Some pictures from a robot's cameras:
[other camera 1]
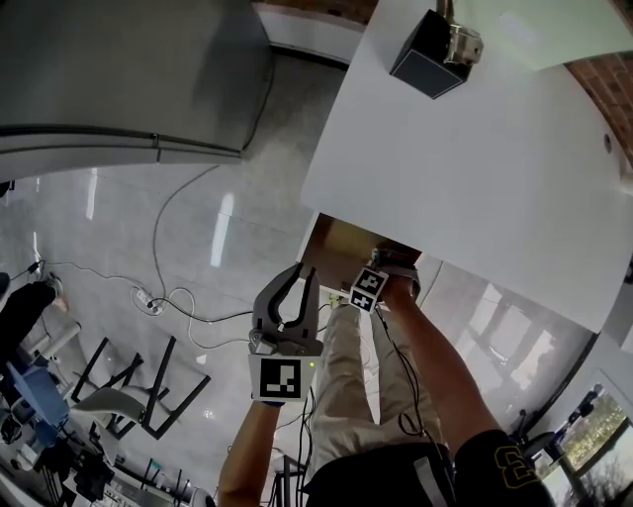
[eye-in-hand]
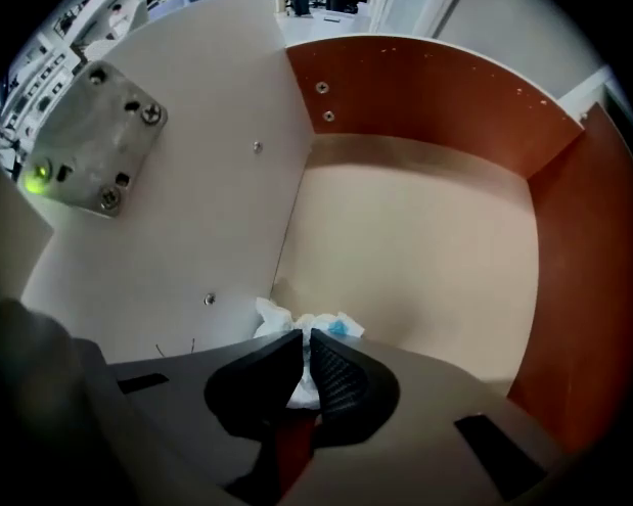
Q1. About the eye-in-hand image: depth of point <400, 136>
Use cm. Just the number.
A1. 12.9

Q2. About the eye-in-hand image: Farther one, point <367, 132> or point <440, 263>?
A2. point <367, 132>

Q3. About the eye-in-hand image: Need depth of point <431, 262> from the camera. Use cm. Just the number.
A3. 10.7

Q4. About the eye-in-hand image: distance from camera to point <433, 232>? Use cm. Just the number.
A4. 11.0

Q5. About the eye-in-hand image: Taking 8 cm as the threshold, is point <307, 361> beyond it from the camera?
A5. Yep

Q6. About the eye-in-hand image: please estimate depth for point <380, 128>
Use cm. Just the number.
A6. 12.8

